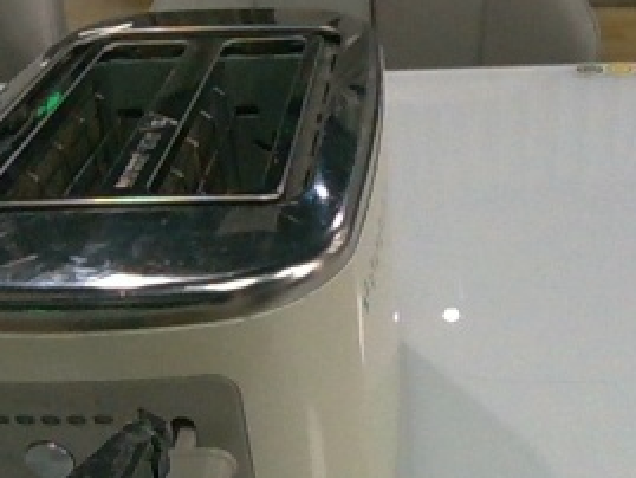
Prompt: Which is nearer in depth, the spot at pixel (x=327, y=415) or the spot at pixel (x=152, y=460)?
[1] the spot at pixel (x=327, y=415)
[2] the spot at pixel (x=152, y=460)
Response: 2

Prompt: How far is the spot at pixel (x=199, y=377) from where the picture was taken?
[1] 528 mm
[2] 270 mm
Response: 2

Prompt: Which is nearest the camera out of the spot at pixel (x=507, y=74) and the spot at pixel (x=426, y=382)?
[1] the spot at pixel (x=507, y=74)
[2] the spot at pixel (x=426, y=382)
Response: 2

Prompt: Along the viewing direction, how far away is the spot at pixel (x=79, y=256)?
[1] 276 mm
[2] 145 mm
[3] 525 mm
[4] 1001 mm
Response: 1

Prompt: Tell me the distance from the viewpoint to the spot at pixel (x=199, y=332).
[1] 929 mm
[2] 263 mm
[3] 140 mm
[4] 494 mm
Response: 2

